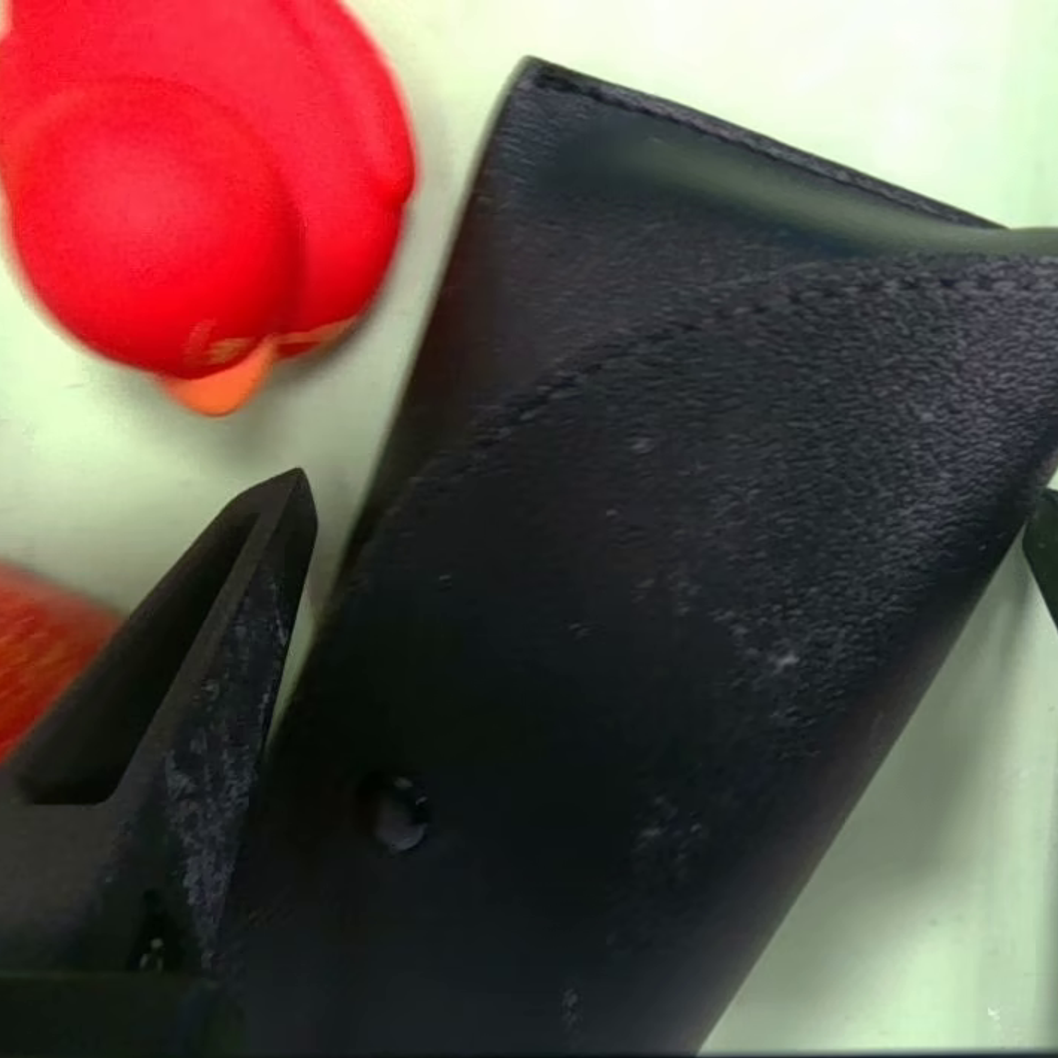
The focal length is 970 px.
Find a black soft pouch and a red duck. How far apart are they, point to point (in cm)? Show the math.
Black soft pouch: pixel (762, 370), depth: about 9.1 cm
Red duck: pixel (198, 121), depth: about 8.9 cm
Gap in the image plane: about 5.7 cm
Depth gap = 9.1 - 8.9 = 0.2 cm
Distance = sqrt(gap in the image plane^2 + depth gap^2) = sqrt(5.7^2 + 0.2^2) = 5.7 cm
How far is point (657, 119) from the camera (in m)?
0.111
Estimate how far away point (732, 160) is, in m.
0.107
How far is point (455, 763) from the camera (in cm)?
10.8
